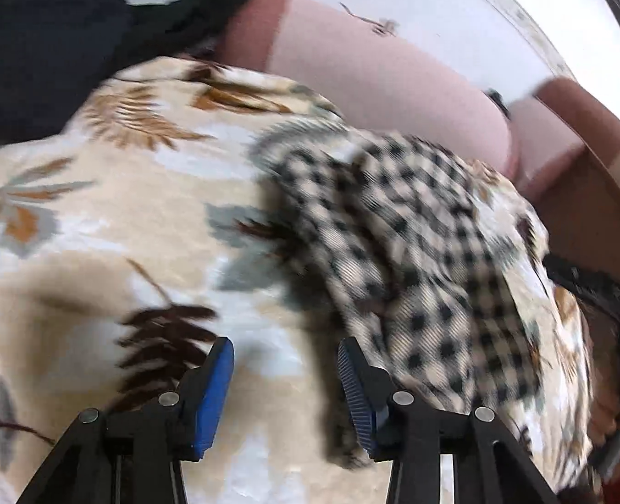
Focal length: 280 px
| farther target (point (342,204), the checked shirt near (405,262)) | point (342,204) |
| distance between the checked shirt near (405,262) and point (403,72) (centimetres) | 48 |
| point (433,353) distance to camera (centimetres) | 16 |
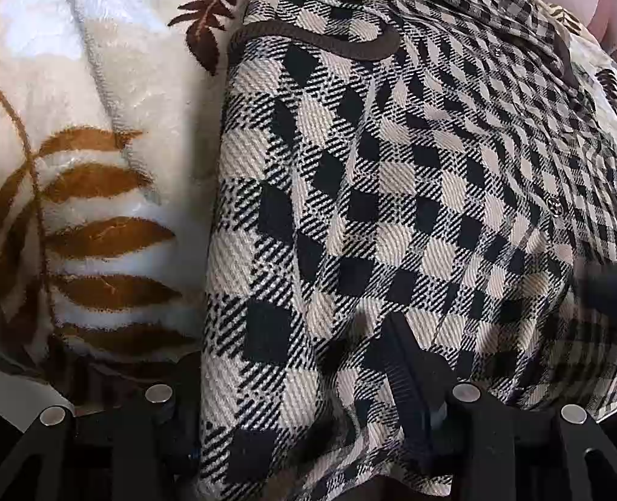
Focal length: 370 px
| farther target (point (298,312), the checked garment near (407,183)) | checked garment near (407,183) |
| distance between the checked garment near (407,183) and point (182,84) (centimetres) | 10 |
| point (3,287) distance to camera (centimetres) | 10 |
